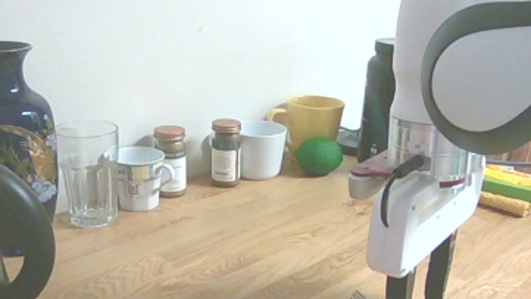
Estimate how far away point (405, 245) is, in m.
0.490
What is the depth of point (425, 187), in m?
0.501
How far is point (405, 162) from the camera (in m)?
0.496
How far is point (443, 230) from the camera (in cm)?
56.2
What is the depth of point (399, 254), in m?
0.489
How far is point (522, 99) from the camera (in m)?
0.359
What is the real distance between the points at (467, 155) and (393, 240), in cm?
10.3
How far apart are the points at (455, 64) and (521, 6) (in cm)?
5.0
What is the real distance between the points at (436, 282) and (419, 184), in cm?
17.9
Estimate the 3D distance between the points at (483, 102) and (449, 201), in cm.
20.1
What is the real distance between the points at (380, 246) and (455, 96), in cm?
15.9
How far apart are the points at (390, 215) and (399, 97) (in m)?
0.112
